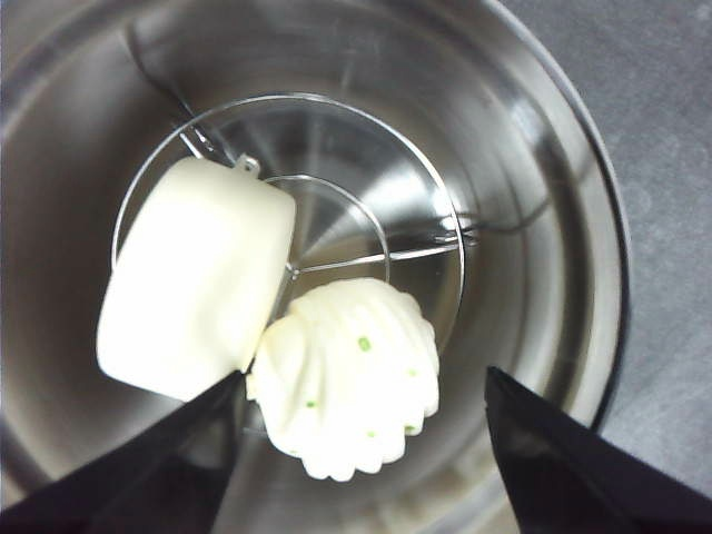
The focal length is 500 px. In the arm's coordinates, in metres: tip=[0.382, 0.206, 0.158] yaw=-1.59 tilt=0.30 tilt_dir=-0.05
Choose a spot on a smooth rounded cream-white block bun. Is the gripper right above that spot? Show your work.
Smooth rounded cream-white block bun: pixel (194, 284)
Where the gripper would land: (368, 381)
Error right in the image ~ -0.040 m
Error up in the image ~ 0.025 m
Image right, in the arm's axes = (cos(yaw), sin(yaw)) = (cos(-1.59), sin(-1.59)) = (-0.019, -1.000)
Image up, in the arm's axes = (-sin(yaw), cos(yaw)) = (1.000, -0.019)
Move = error right * image right + error up * image up = -0.040 * (-0.019, -1.000) + 0.025 * (1.000, -0.019) = (0.026, 0.040) m
Goal = tip + move = (0.382, 0.206) + (0.026, 0.040) = (0.408, 0.246) m
Distance to move = sqrt(0.026**2 + 0.040**2) = 0.048 m
Lined up (within 0.02 m)? 0.048 >= 0.02, so no
